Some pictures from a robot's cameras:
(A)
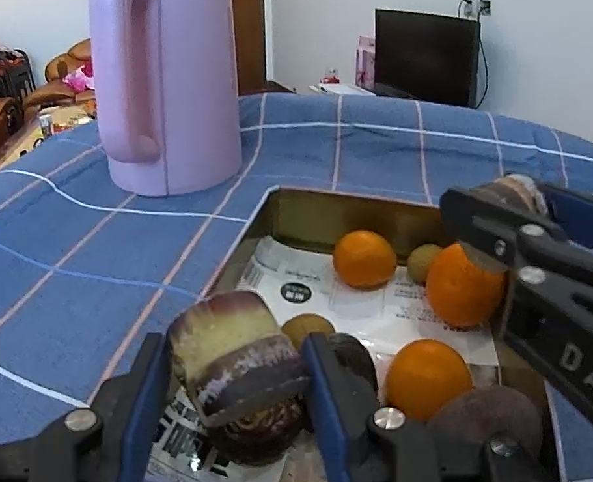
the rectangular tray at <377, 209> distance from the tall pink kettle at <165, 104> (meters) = 0.188
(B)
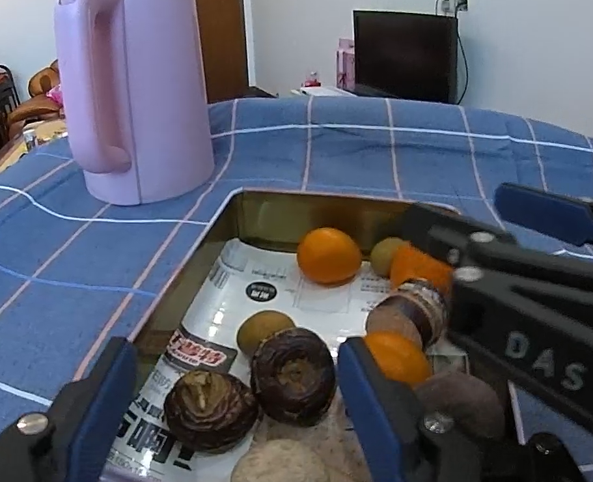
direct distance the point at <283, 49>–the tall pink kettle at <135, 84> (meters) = 3.403
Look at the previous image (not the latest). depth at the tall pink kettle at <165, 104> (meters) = 0.299
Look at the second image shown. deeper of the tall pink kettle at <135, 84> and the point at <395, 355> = tall pink kettle at <135, 84>
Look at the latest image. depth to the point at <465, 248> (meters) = 0.115
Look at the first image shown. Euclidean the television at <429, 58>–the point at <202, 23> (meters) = 1.645
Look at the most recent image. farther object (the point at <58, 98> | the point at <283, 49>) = point at <283, 49>
